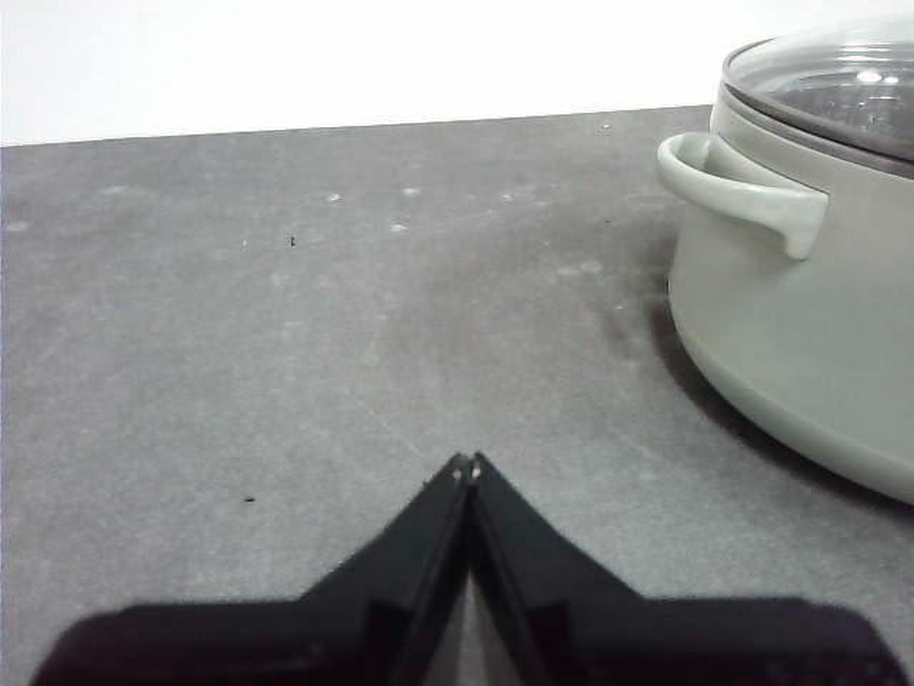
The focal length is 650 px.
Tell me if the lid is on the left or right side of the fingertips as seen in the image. Right.
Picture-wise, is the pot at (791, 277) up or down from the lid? Down.
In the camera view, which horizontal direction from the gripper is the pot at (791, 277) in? Right.
